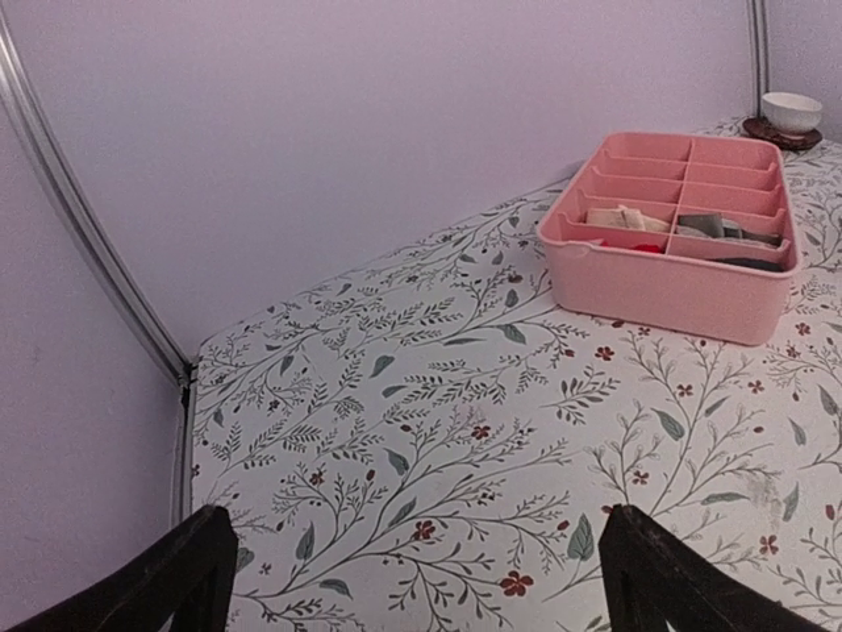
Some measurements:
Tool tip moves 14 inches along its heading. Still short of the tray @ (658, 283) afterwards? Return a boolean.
False
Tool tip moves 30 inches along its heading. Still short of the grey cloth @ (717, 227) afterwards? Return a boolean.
False
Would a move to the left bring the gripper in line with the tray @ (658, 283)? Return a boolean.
False
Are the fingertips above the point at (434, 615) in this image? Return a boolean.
True
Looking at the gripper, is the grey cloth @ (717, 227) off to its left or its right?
right
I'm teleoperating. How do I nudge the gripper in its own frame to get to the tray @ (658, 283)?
Right: 7.7 inches; down: 1.4 inches; forward: 9.7 inches
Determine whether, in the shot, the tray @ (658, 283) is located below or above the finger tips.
Above
